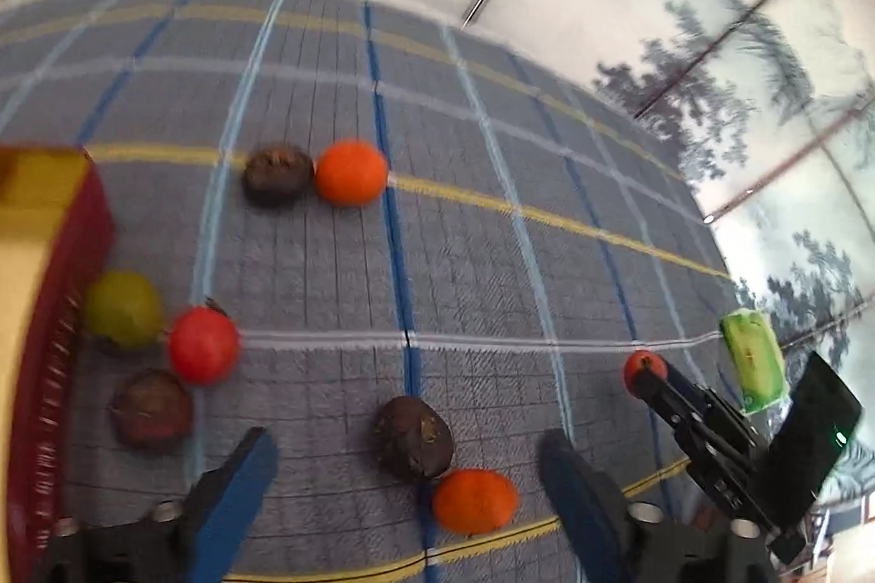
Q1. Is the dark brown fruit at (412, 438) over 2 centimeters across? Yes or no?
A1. Yes.

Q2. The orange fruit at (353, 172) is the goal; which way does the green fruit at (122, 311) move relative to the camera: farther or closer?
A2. Farther.

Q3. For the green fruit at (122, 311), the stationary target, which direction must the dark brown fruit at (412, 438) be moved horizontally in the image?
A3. Left.

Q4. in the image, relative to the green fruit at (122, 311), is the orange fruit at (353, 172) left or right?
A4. Right.

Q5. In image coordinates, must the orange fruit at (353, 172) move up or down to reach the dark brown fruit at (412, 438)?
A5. Down.

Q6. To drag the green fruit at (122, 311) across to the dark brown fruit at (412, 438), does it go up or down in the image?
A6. Down.

